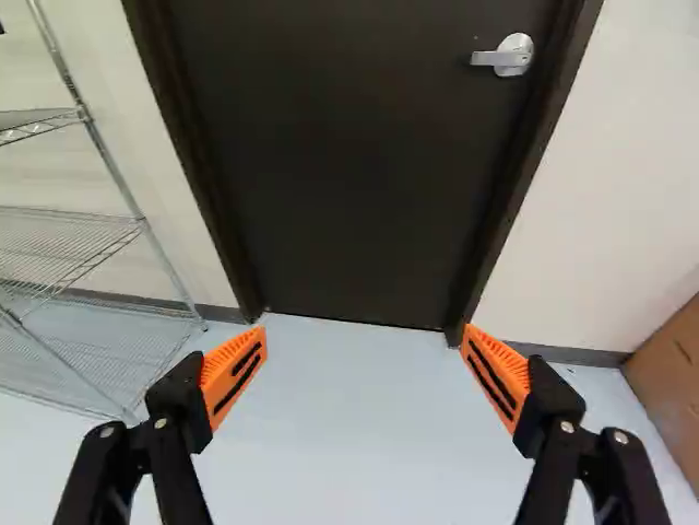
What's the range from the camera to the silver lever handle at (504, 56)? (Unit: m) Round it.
The camera is 0.54 metres from the silver lever handle at (504, 56).
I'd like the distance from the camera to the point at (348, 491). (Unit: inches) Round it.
Somewhere near 29 inches.
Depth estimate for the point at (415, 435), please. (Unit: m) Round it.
That's 0.85 metres.
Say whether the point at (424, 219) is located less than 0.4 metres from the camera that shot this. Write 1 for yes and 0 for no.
0
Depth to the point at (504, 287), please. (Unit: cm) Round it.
I'd say 89 centimetres.
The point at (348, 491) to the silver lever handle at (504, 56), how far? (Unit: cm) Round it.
Straight line: 115 centimetres.
